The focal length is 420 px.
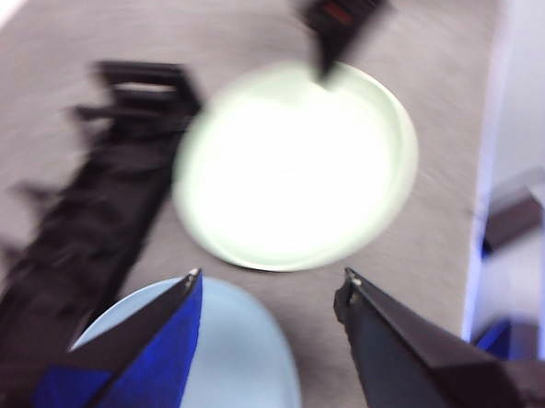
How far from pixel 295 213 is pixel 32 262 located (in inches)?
10.21

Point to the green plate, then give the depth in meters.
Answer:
[292, 167], 0.414 meters

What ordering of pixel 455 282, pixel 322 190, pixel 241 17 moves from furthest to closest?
1. pixel 241 17
2. pixel 322 190
3. pixel 455 282

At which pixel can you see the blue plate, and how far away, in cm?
(247, 363), 33.9 cm

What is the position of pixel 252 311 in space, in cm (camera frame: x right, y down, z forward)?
(-1.7, 9.2, 35.7)

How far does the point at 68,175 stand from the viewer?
19.55 inches

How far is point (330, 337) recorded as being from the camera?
1.092 ft

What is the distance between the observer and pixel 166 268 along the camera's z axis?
0.40 metres

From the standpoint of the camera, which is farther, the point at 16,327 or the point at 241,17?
the point at 241,17

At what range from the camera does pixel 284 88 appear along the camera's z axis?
1.527ft

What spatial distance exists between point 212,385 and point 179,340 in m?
0.26

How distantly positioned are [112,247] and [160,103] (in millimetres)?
167

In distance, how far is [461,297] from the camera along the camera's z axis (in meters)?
0.32

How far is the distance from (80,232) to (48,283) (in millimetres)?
55

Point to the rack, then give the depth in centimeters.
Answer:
[81, 209], 42.9 centimeters

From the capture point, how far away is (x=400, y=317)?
97 millimetres

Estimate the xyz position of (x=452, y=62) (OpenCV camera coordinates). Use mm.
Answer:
(189, -149, 440)

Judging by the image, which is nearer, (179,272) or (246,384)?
(246,384)

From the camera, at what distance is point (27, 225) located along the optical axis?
1.558 ft

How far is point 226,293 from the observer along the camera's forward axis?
1.176ft
